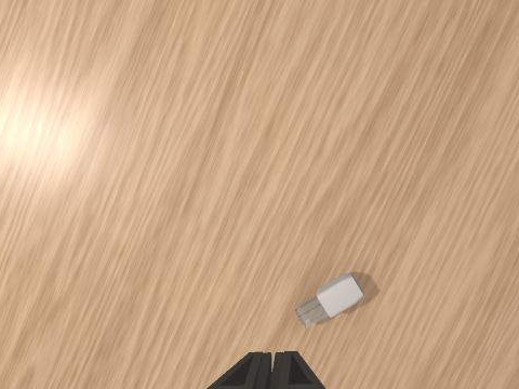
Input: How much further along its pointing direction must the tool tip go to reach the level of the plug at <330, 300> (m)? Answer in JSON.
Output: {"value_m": 0.12}
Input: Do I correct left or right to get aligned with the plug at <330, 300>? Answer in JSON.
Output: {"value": "right"}
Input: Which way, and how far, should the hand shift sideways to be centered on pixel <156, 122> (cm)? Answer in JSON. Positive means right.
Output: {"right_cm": -7}
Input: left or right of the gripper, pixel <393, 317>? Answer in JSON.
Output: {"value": "right"}
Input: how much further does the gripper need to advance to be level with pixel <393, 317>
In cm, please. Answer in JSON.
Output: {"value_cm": 13}
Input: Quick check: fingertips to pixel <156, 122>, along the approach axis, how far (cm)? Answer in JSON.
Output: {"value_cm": 14}
